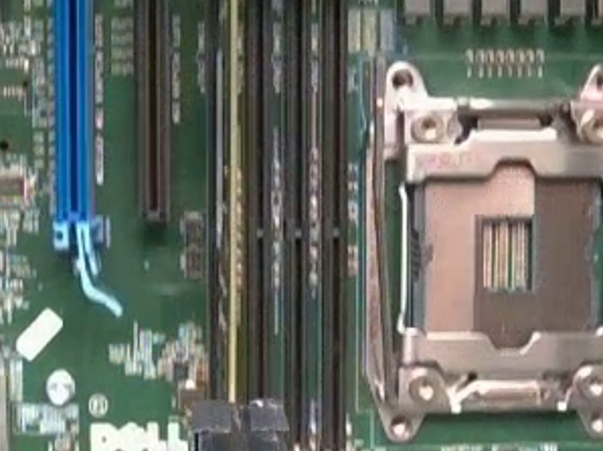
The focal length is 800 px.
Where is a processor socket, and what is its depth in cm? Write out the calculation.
Location: (508, 241)
Opposite edges: (506, 102), (506, 411)
Size in the image = 411 − 102 = 309 px
Physical size ≈ 8.5 cm
Distance from the camera = focal length × physical size / size in the image = 800 × 8.5 / 309 = 22.0 cm
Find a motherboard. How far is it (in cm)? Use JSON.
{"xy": [225, 45], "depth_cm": 21.5}
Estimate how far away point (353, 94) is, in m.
0.219
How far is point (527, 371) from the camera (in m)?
0.217
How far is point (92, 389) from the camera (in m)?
0.220
